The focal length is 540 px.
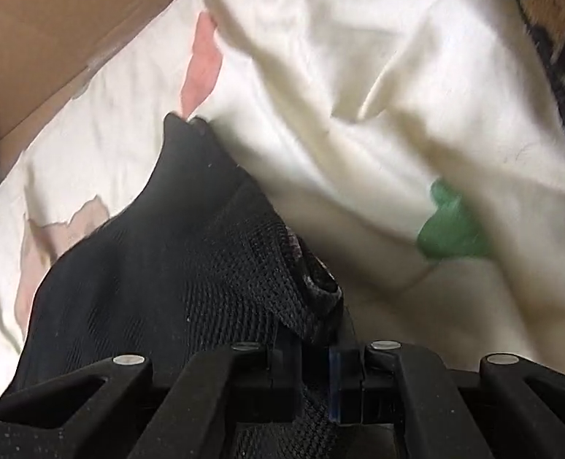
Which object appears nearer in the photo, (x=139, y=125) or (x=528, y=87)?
(x=528, y=87)

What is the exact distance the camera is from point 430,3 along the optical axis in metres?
0.222

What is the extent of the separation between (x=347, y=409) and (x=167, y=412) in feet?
0.124

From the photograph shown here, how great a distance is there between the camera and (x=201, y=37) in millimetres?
365

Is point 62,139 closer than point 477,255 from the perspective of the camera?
No

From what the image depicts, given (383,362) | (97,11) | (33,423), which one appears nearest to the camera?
(33,423)

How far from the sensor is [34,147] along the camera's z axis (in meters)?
0.565

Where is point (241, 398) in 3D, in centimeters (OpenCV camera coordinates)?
(-0.8, 3.1, 9.4)

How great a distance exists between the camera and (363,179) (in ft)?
0.743

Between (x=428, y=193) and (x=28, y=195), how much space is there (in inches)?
18.12

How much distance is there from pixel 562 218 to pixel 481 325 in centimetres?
4.6

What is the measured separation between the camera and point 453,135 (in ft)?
0.672

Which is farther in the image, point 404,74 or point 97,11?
point 97,11

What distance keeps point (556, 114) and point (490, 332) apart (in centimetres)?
8.4

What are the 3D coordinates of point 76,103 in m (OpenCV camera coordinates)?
(-0.212, -0.125, 0.516)

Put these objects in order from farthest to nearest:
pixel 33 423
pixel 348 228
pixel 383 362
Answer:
pixel 348 228
pixel 383 362
pixel 33 423

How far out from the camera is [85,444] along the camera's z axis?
0.064 meters

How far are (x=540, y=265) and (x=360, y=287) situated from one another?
0.075 m

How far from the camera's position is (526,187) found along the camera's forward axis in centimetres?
18.1

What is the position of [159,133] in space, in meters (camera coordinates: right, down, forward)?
(-0.089, -0.067, 0.378)

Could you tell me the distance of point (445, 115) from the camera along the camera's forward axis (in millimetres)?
208

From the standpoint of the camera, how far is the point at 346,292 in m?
0.221

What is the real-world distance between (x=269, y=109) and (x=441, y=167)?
0.111 meters
